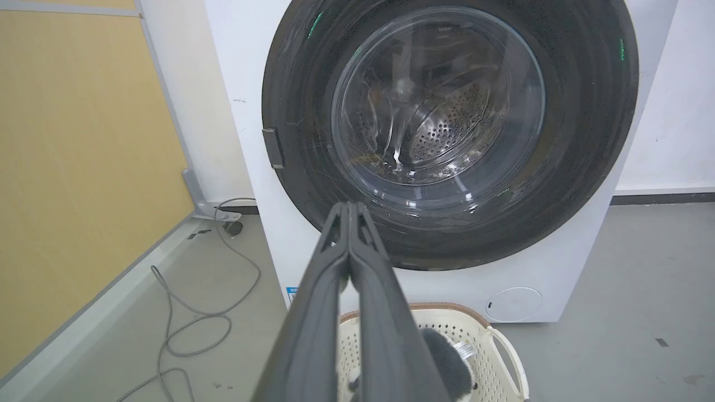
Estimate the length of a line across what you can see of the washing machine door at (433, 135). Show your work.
Real size ~ 48.7 cm
Endpoints: (264, 135), (625, 135)
Apparent size = 625 - 264 = 361 px
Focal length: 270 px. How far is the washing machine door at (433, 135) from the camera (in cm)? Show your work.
Depth = focal length * real size / apparent size = 270 * 48.7 / 361 = 36.4 cm
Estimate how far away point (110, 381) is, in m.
0.587
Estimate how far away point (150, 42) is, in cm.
86.3
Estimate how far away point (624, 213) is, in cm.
94.2
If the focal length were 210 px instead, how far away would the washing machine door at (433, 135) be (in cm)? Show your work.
Depth = focal length * real size / apparent size = 210 * 48.7 / 361 = 28.3 cm
